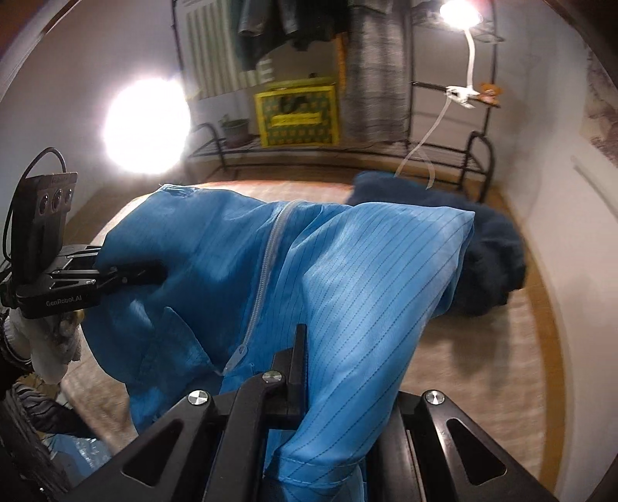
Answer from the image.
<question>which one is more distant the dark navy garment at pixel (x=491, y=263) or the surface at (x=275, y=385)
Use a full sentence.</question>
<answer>For the dark navy garment at pixel (x=491, y=263) versus the surface at (x=275, y=385), the deeper object is the dark navy garment at pixel (x=491, y=263).</answer>
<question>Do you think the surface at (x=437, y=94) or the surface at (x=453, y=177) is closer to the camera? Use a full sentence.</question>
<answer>Between the surface at (x=437, y=94) and the surface at (x=453, y=177), the one that comes first in depth is the surface at (x=437, y=94).</answer>
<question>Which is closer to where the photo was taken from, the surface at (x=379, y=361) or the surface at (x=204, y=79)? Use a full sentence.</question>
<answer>From the camera's viewpoint, the closer of the surface at (x=379, y=361) and the surface at (x=204, y=79) is the surface at (x=379, y=361).</answer>
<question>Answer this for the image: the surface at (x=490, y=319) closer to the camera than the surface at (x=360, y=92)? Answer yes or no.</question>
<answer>Yes.</answer>
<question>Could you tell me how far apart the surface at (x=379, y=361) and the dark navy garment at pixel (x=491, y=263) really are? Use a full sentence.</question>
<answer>The distance separating the surface at (x=379, y=361) and the dark navy garment at pixel (x=491, y=263) is roughly 315 mm.</answer>
